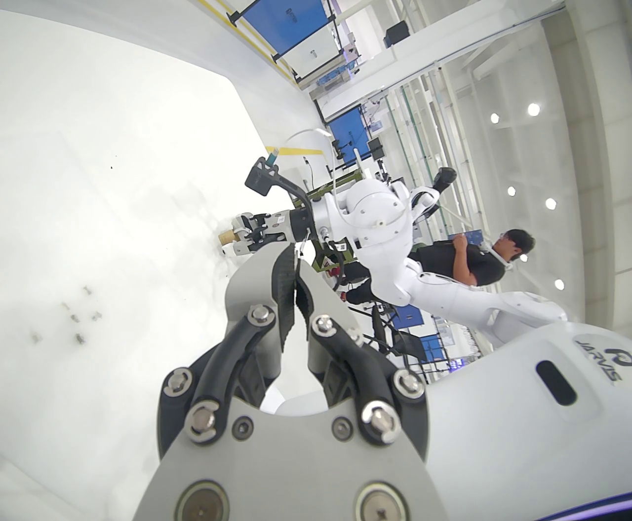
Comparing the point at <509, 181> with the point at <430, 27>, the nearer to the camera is the point at <430, 27>.
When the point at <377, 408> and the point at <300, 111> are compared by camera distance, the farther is the point at <300, 111>.
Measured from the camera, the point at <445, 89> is 4.33m away.
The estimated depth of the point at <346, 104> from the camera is 4.46m.
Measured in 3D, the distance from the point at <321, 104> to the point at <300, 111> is 1.00m.
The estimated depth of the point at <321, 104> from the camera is 4.84m.
